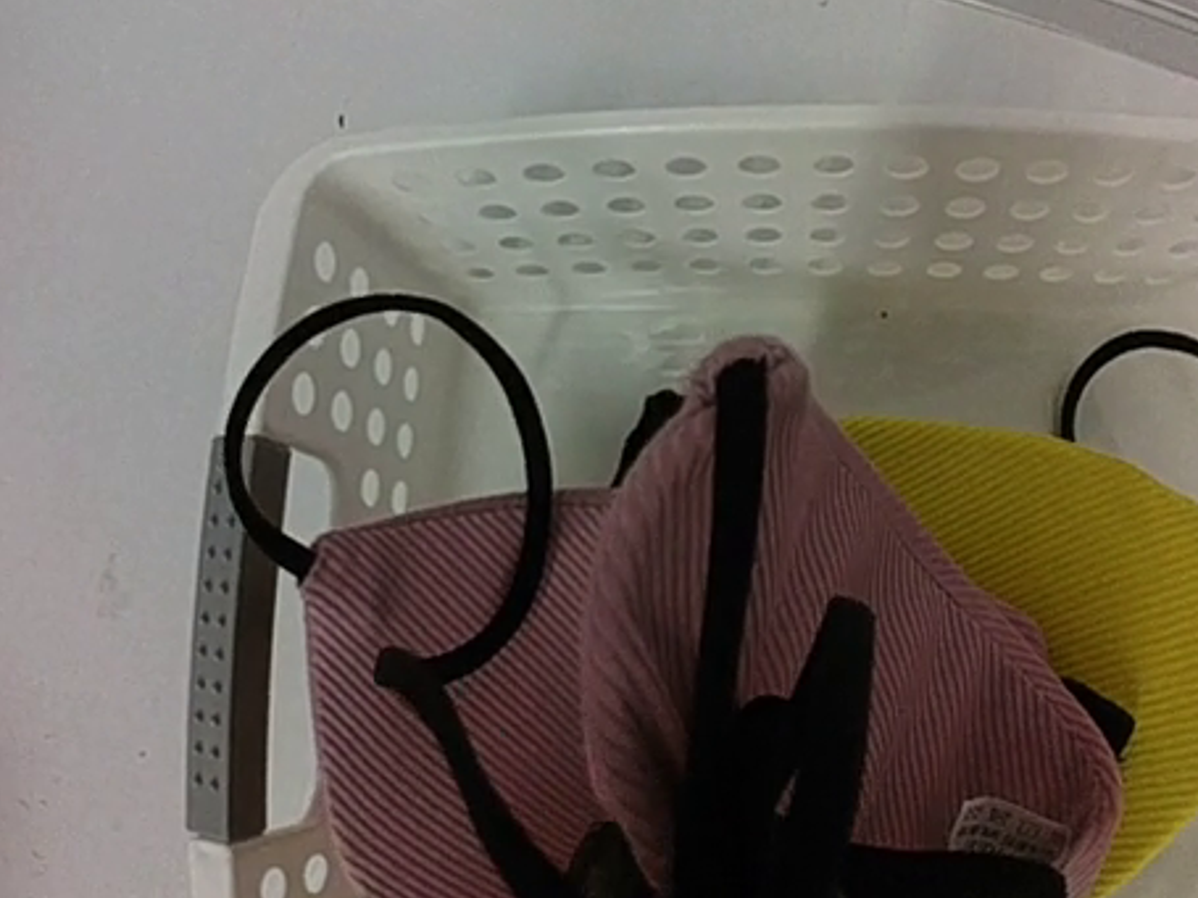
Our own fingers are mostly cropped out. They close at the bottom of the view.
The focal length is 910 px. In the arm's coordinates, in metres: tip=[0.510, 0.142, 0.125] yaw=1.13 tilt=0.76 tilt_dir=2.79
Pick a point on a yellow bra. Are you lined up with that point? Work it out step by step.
Yellow bra: pixel (1175, 609)
Going straight down, the gripper lands at: (697, 854)
Error right in the picture ≈ 0.080 m
Error up in the picture ≈ 0.027 m
Picture right, in the arm's axes = (cos(yaw), sin(yaw)) = (cos(1.13), sin(1.13)) = (0.427, 0.904)
Picture up, in the arm's axes = (-sin(yaw), cos(yaw)) = (-0.904, 0.427)
Move = error right × picture right + error up × picture up = 0.080 × (0.427, 0.904) + 0.027 × (-0.904, 0.427) = (0.010, 0.084) m
Target = tip + move = (0.510, 0.142) + (0.010, 0.084) = (0.520, 0.226) m
Length of the move = √(0.010² + 0.084²) = 0.085 m
Lined up (within 0.02 m)? 0.085 ≥ 0.02, so no
